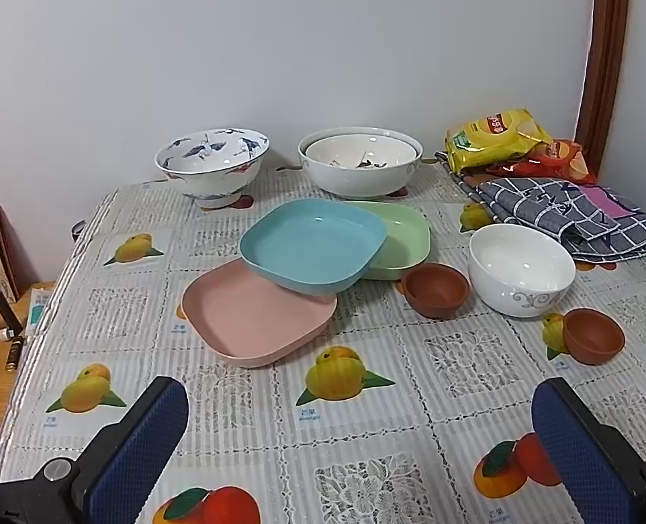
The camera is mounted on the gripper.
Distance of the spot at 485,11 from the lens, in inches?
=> 24.0 in
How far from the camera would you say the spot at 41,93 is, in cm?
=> 57.8 cm
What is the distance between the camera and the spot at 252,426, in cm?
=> 31.6 cm
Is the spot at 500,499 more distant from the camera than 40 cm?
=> No
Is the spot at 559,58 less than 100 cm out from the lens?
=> Yes
